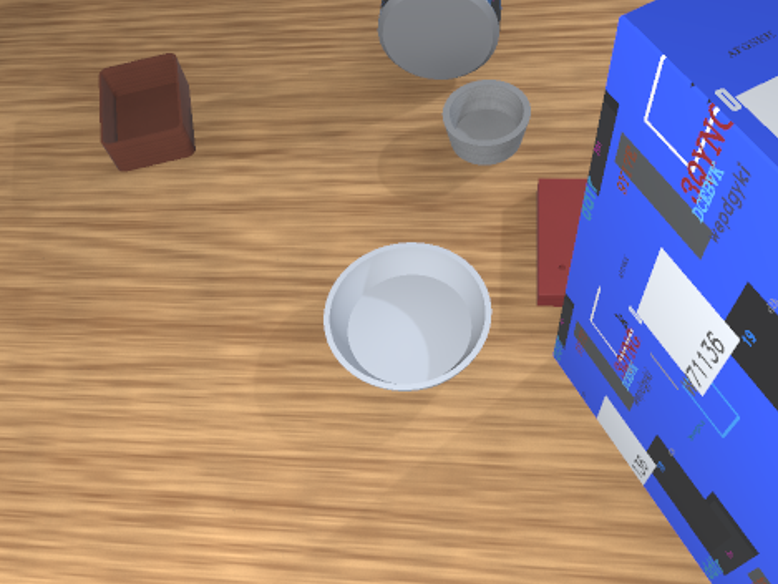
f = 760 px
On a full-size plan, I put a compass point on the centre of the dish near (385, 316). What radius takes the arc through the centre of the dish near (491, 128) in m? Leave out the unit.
0.161
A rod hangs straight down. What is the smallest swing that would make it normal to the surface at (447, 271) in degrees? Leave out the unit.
65
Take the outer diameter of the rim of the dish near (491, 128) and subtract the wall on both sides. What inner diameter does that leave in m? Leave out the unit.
0.050
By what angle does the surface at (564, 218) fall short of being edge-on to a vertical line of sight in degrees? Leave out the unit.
90
